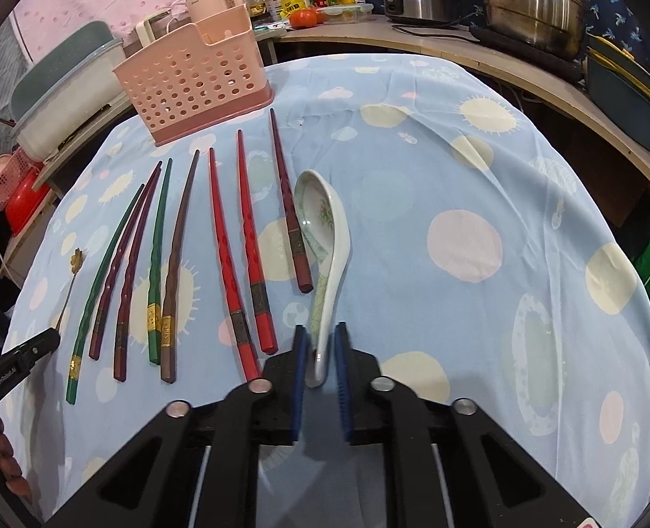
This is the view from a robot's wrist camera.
What depth would a depth sensor at the camera report for the surface at column 175, row 201? A rough figure will do.
214 mm
What depth would a depth sensor at the camera report for the surface at column 325, row 162? A rough figure will do.
199 mm
What depth would a depth sensor at the camera report for the surface at column 375, row 151? A rough figure will do.
194 mm
What depth would a depth sensor at the camera report for the surface at column 192, row 86? A rough figure will do.
250 mm
What depth would a depth sensor at the camera report for the surface at column 115, row 126? A rough figure will do.
438 mm
What depth would a depth sensor at the camera report for the surface at column 443, row 322? A rough figure will do.
120 mm
What is the depth value of the surface at column 382, row 322? A rough figure will do.
127 mm
I'm wondering how far the surface at column 192, row 86 is from the surface at column 115, row 126. A rough figure will do.
402 mm
